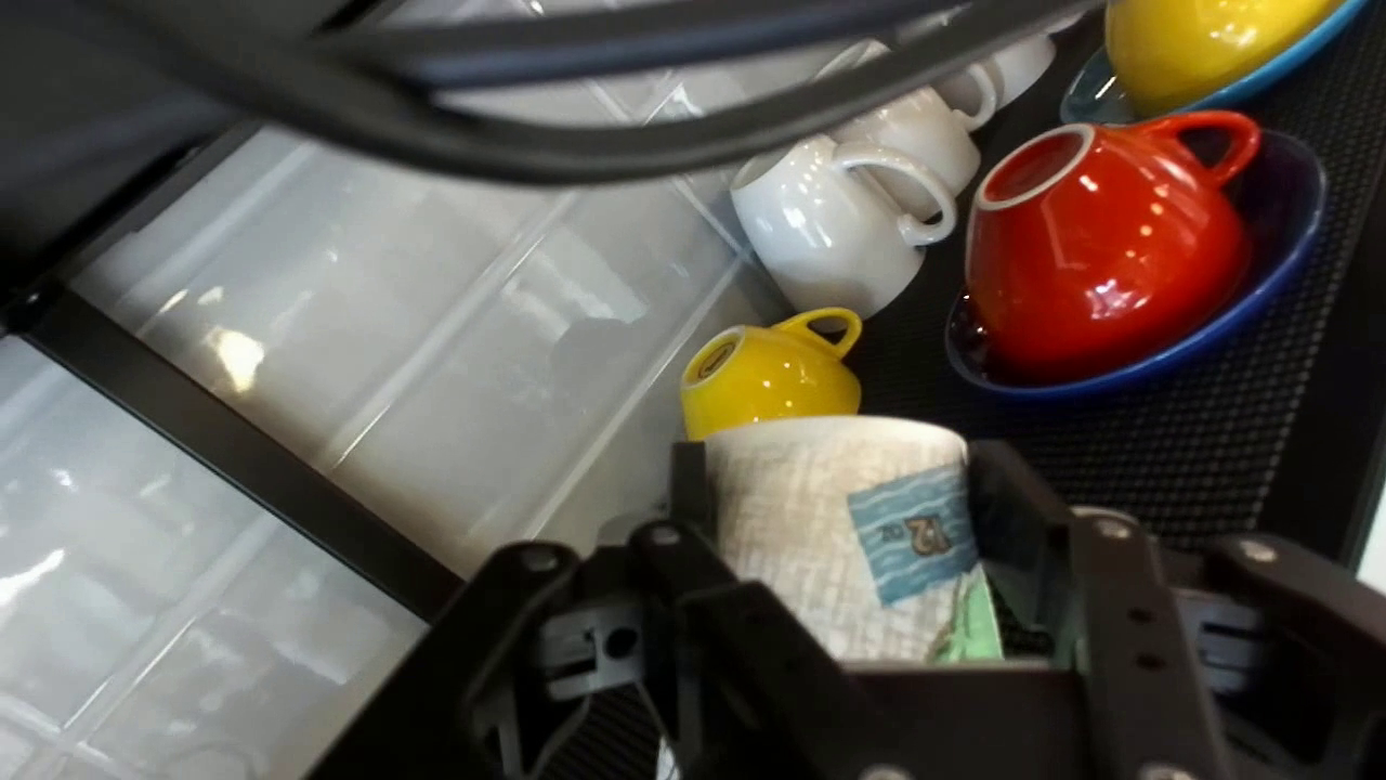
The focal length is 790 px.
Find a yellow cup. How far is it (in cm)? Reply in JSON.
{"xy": [767, 372], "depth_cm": 38.2}
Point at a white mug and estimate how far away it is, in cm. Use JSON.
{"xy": [835, 239], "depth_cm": 44.2}
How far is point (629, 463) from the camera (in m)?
0.46
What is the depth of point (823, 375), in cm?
39.0
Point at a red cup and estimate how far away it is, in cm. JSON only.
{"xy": [1109, 245], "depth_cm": 26.2}
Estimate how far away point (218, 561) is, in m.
0.36
